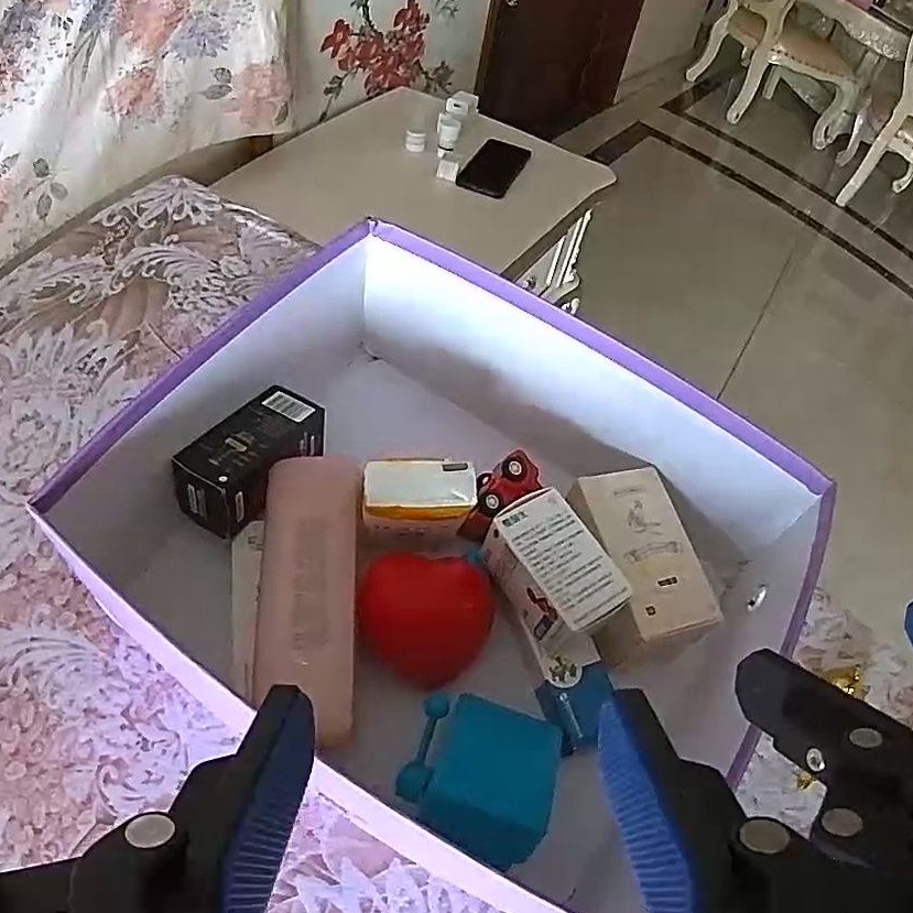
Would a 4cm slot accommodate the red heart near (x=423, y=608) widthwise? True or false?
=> False
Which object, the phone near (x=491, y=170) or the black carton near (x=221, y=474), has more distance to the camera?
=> The phone
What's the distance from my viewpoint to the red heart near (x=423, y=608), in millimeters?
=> Around 319mm
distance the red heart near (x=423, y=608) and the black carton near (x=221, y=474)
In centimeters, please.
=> Around 11.9cm
